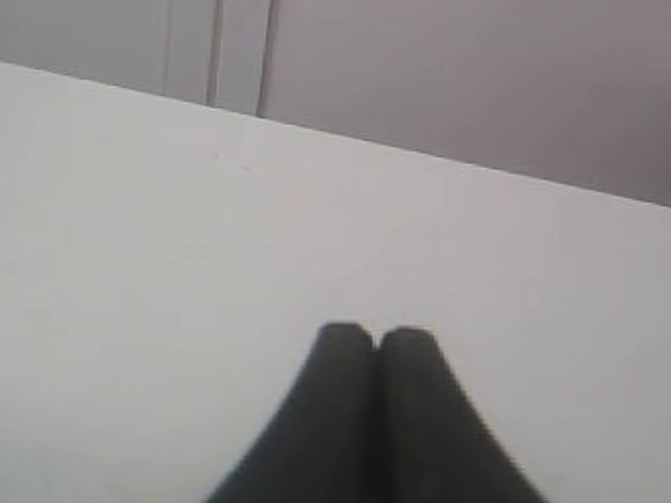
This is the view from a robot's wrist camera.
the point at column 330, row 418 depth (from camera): 95 millimeters
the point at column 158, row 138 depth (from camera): 721 millimeters
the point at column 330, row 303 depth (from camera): 599 millimeters
